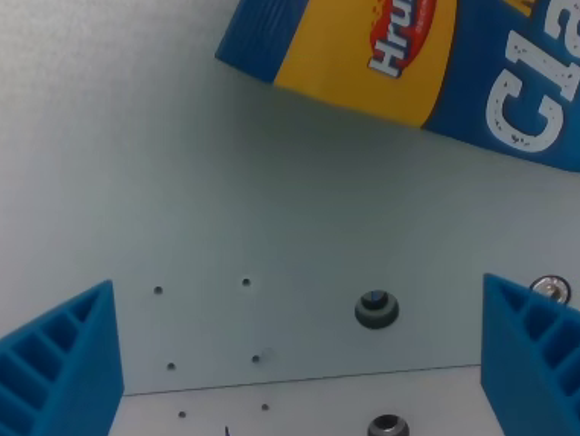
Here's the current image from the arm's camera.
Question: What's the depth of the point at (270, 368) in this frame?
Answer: 390 mm

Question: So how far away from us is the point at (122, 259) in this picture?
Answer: 366 mm

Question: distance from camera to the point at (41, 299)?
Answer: 373 mm

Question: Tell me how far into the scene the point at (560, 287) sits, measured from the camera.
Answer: 377 mm

